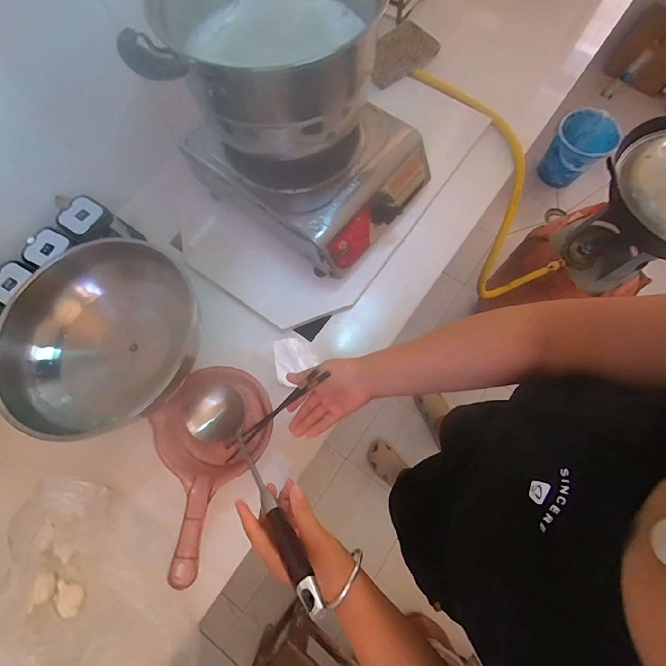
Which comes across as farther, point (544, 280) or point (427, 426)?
point (427, 426)

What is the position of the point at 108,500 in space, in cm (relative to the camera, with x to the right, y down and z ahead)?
(-34.0, 25.4, 52.6)

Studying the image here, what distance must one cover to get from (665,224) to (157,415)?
41.08 inches

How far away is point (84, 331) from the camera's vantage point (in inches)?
19.68

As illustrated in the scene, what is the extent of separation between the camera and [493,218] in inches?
61.59

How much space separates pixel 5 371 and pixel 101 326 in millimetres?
121

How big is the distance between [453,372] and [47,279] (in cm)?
54.0

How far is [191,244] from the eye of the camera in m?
0.705

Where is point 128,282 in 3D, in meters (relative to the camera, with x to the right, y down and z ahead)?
(-0.302, -0.074, 0.510)

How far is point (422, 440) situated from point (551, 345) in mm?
1012

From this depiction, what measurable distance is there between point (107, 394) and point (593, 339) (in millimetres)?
610

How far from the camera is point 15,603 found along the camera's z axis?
0.394 metres

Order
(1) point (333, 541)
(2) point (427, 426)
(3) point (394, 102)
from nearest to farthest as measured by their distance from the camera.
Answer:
(1) point (333, 541) → (3) point (394, 102) → (2) point (427, 426)

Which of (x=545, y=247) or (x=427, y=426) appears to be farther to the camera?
(x=427, y=426)

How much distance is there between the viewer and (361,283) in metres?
0.633

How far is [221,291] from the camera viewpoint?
25.16 inches

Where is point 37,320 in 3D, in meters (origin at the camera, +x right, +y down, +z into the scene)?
(-0.398, -0.016, 0.467)

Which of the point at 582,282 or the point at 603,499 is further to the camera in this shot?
the point at 582,282

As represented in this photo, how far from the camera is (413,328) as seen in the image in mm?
1472

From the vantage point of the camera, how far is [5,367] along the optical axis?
45.5 centimetres

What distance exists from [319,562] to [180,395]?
30.7 centimetres

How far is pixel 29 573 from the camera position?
411 millimetres

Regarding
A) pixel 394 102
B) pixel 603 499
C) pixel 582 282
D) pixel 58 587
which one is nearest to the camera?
pixel 58 587
